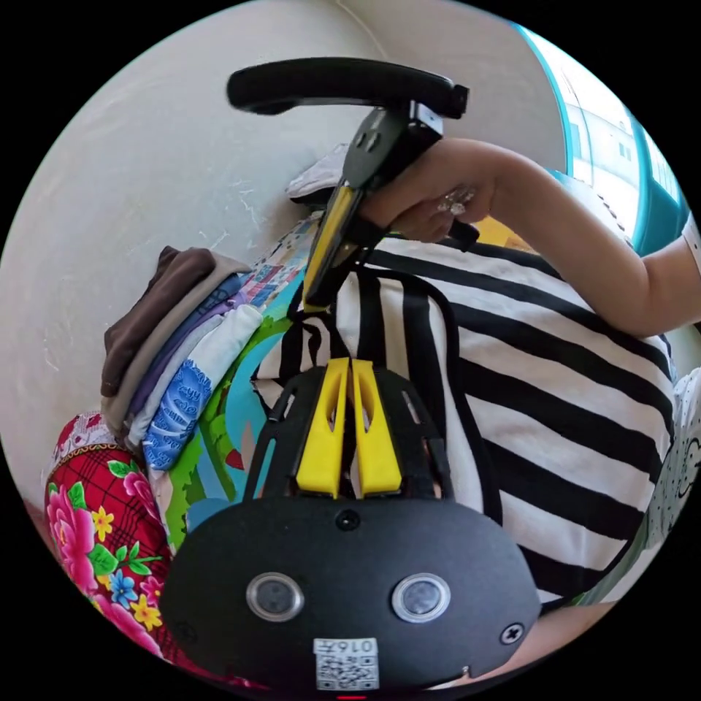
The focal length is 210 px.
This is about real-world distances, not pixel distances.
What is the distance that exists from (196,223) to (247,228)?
0.193m

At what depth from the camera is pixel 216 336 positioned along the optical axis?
342 mm

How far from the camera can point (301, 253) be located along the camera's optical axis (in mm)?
560

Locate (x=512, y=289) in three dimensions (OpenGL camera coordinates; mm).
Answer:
(206, 88, -211)

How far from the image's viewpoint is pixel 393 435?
75mm

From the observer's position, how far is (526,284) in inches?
7.98

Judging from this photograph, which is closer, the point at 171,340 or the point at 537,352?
the point at 537,352

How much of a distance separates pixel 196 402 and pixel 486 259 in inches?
21.63

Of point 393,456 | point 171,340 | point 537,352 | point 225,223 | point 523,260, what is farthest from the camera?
point 225,223

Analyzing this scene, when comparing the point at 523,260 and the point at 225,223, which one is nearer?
the point at 523,260

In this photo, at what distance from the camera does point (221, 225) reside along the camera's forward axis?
524 millimetres

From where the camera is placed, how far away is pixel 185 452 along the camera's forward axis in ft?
1.027

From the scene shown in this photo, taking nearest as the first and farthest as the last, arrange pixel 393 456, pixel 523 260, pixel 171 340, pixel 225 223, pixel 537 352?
pixel 393 456 → pixel 537 352 → pixel 523 260 → pixel 171 340 → pixel 225 223

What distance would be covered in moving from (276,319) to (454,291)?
1.090 feet

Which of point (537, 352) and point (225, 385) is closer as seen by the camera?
point (537, 352)

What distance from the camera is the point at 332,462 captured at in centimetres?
6.7

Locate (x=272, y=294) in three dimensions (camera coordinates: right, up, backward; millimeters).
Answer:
(-205, 159, -483)

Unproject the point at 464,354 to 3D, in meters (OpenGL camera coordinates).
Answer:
(0.119, 0.003, -0.202)

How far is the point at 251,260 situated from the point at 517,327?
815 mm

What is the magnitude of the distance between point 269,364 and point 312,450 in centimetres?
25.6

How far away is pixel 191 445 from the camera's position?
1.042ft

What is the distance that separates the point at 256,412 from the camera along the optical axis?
292mm

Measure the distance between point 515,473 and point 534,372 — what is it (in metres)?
0.101
